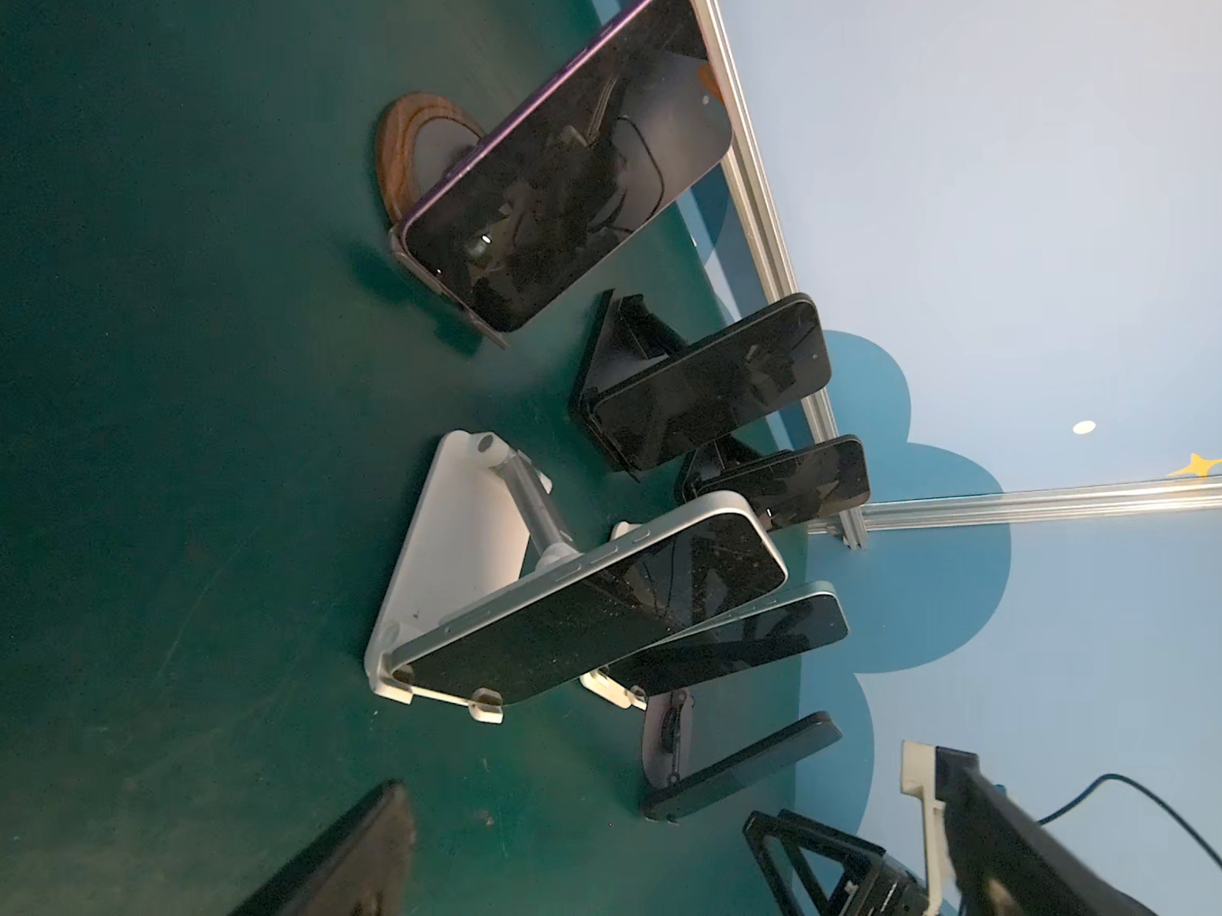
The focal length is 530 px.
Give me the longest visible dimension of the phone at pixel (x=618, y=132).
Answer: Measured end to end, the phone at pixel (x=618, y=132) is approximately 5.6 inches.
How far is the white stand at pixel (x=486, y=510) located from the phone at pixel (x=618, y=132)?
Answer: As the crow flies, the white stand at pixel (x=486, y=510) to the phone at pixel (x=618, y=132) is 6.4 inches.
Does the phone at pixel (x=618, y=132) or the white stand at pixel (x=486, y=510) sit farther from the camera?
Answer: Comparing the white stand at pixel (x=486, y=510) and the phone at pixel (x=618, y=132), the more distant object is the white stand.
